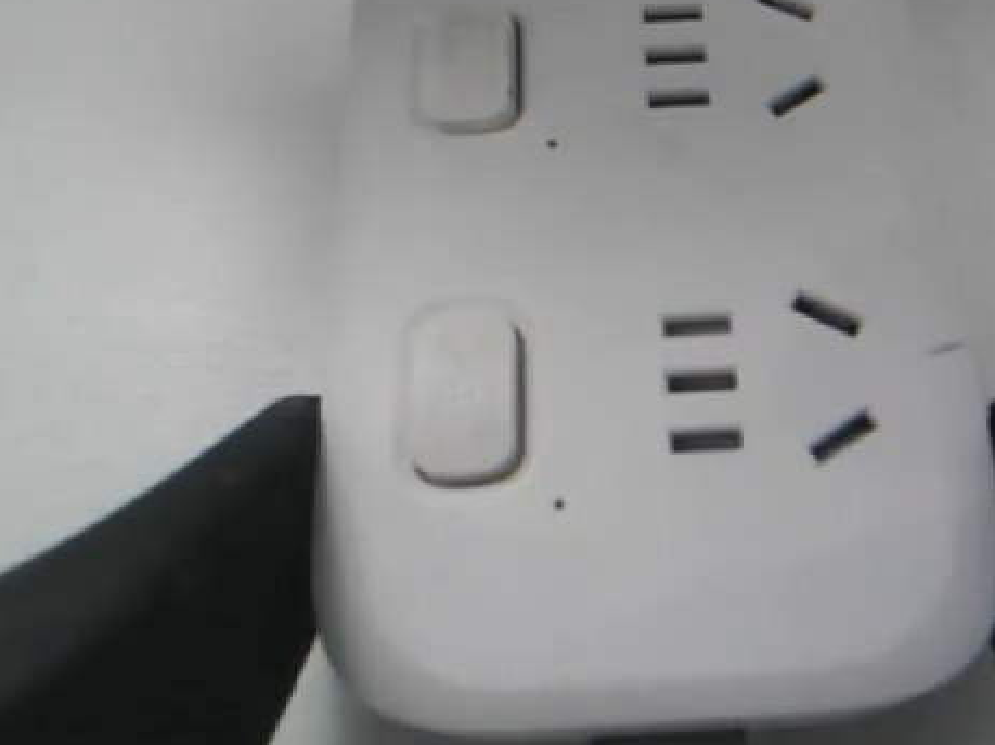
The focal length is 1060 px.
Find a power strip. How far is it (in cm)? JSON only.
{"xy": [660, 564], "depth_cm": 10.0}
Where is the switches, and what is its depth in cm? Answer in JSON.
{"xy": [462, 395], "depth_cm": 10.7}
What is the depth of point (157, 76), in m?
0.167
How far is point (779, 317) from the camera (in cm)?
11.0
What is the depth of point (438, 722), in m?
0.097
